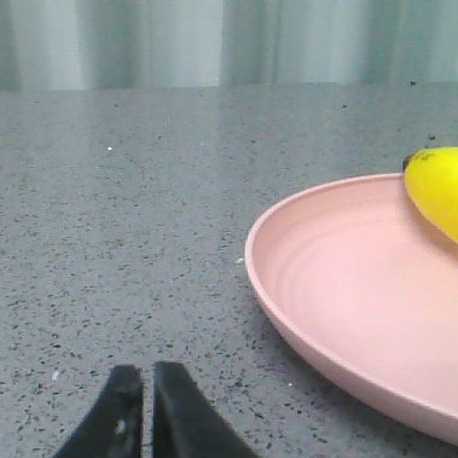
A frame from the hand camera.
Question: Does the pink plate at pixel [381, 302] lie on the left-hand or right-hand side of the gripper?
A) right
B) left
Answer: A

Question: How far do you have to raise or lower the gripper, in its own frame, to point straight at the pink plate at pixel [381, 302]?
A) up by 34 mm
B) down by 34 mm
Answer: B

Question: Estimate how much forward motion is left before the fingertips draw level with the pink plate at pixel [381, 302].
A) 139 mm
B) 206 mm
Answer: A

